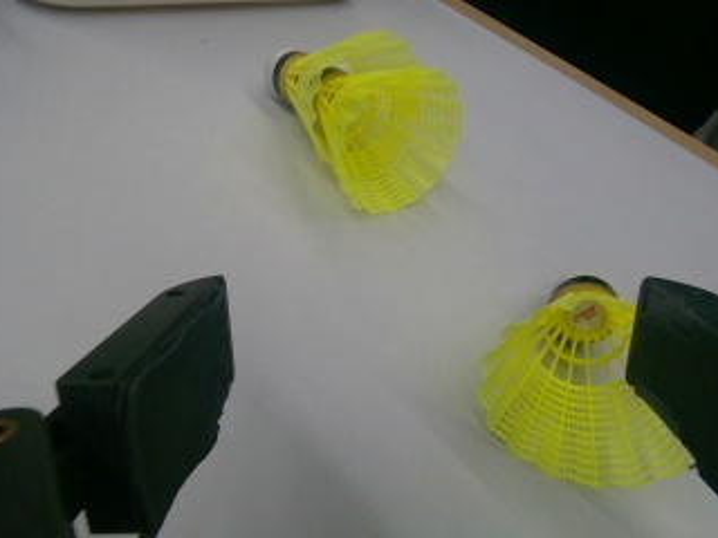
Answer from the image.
Operator: Pixel <182, 72> — depth?
Robot: Approx. 25.7 centimeters.
Operator: From where this photo was taken, how far away is pixel <382, 207>?
Robot: Approx. 21.9 centimeters.
Operator: What's the camera depth reading for pixel <611, 193>?
Robot: Approx. 28.0 centimeters.
Operator: Compute the norm of the vector from pixel <137, 149> to pixel <283, 507>.
Robot: Approx. 15.7 centimeters.
